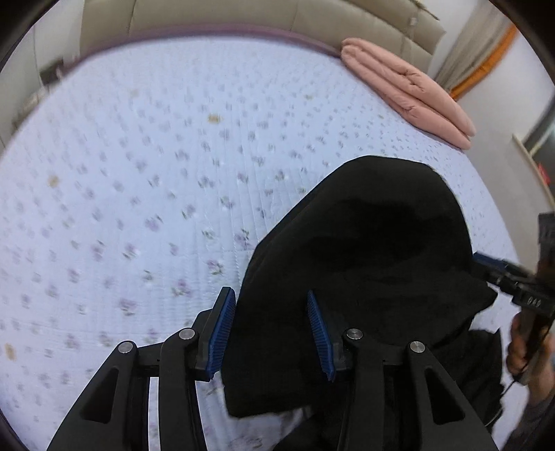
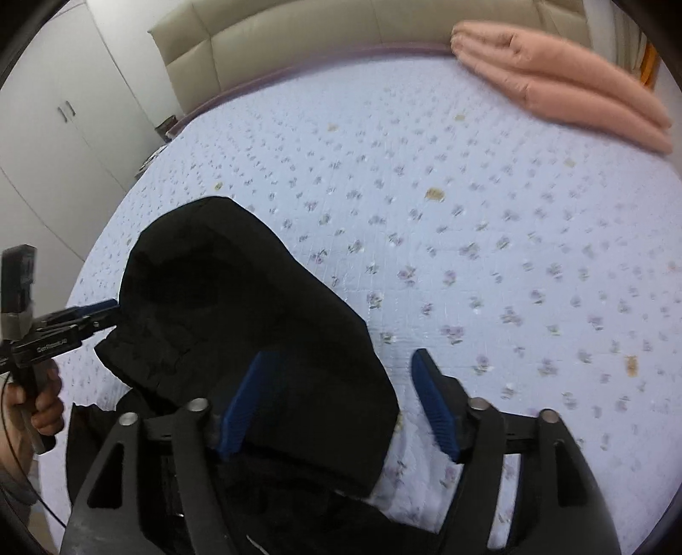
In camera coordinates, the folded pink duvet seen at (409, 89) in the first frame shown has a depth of 410 mm.
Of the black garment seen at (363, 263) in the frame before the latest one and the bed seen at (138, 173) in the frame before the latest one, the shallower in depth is the black garment.
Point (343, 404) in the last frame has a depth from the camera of 155 mm.
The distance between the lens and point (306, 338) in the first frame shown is 118 mm.
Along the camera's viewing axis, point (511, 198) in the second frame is 219 mm out.
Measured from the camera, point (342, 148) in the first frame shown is 283 mm away.
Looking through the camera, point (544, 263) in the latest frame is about 174 mm away.
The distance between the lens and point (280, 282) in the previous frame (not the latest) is 122 mm.
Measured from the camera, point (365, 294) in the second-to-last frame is 126 mm away.
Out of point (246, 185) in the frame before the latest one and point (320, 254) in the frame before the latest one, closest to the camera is point (320, 254) in the frame before the latest one.
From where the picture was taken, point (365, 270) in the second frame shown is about 220 mm away.
